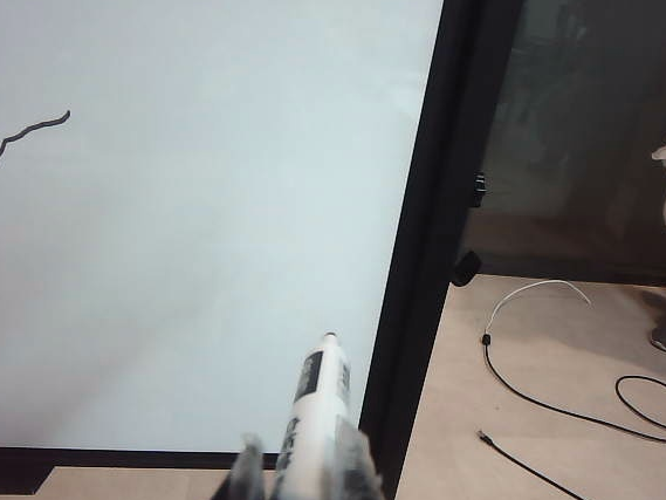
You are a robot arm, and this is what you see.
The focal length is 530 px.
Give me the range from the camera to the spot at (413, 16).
0.271 metres
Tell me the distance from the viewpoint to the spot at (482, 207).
2.067 metres
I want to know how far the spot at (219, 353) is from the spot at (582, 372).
1.611 metres
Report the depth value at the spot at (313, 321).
0.350 metres
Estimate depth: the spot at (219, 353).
0.356 metres
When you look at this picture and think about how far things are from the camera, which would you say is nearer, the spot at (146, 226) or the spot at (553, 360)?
the spot at (146, 226)
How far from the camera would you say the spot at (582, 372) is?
1.675 metres
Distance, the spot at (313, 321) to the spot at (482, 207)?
1.831 metres
